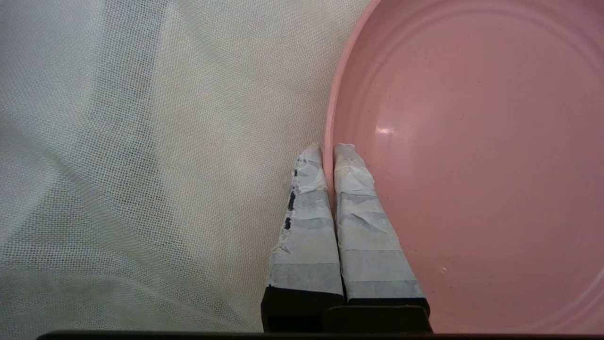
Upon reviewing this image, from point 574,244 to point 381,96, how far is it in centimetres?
13.3

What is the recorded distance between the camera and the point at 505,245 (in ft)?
0.57

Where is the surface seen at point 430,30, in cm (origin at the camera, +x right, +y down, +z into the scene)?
(6.8, -7.6, 16.2)

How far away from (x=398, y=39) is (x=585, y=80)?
0.359 ft

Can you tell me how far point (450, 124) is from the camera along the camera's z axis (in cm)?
17.3

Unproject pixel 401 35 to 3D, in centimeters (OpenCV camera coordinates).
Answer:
(5.1, -7.1, 15.7)

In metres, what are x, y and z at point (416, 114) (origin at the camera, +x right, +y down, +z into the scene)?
(0.063, -0.033, 0.170)

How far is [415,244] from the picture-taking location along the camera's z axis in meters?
0.17

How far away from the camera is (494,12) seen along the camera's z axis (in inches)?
6.46

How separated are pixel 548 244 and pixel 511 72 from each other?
9.8cm

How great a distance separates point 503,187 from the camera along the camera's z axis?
176mm

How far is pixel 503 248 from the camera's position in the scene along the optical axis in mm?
173

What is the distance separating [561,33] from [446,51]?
0.205 ft

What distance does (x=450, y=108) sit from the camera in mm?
172

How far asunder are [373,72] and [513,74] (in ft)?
0.28

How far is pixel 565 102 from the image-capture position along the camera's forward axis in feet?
0.56

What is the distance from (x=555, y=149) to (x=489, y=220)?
0.180ft

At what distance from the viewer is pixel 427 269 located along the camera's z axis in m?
0.16
